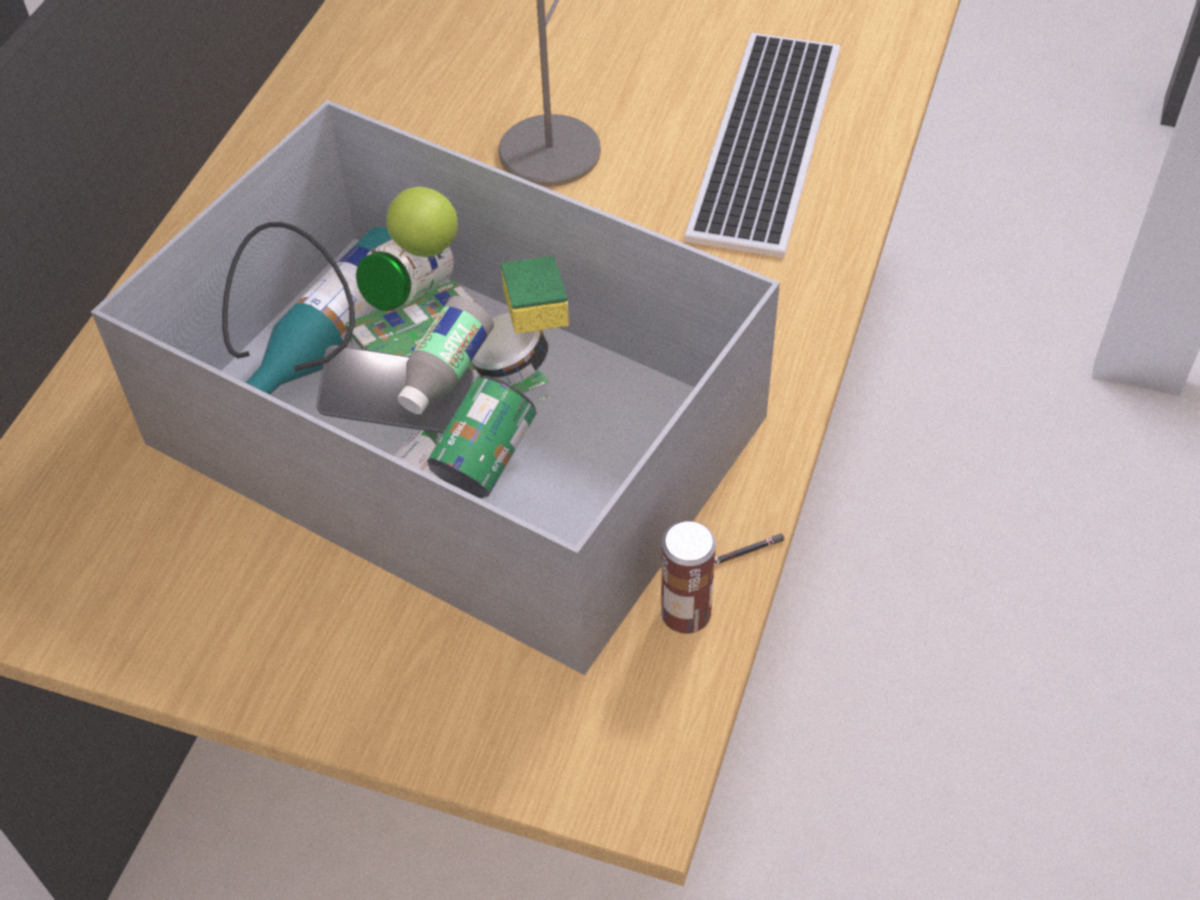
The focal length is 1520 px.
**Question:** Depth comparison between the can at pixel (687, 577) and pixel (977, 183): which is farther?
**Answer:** Pixel (977, 183).

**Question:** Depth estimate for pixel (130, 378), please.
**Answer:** 1.66m.

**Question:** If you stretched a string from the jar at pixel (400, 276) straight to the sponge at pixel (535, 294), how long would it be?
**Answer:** 0.18m.

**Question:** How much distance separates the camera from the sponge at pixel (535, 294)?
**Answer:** 1.64m.

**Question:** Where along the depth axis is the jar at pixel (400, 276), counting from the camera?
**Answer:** 1.72m.

